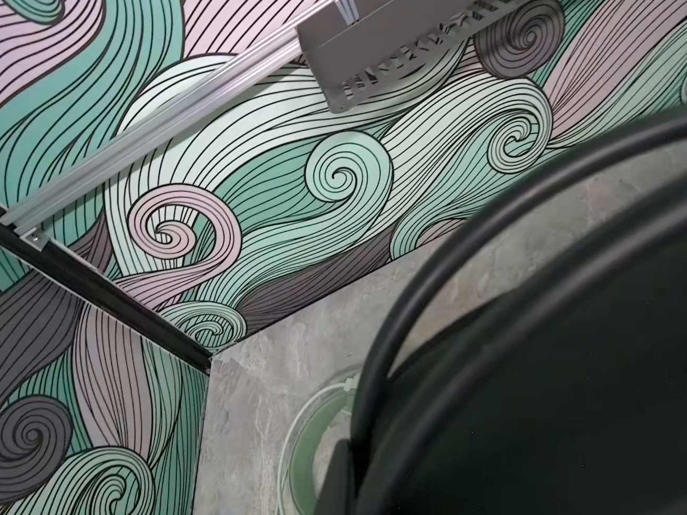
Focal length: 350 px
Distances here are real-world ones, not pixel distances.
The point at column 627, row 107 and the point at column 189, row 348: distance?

Around 908 millimetres.

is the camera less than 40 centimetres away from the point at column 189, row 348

Nope.

